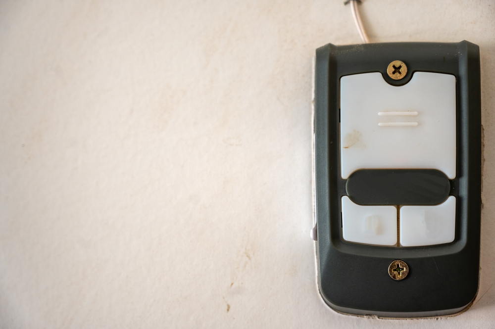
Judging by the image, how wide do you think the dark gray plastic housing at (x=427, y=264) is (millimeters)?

66 mm

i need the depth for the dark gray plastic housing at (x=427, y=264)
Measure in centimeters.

Roughly 13.9 cm from the viewpoint.

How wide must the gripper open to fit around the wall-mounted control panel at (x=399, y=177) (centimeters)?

It measures about 6.6 cm.

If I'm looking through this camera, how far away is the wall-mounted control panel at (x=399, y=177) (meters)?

Somewhere near 0.138 m.

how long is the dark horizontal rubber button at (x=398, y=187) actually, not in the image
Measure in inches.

Estimated 1.6 in.

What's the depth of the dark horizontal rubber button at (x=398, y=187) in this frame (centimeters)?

Somewhere near 13.8 cm.

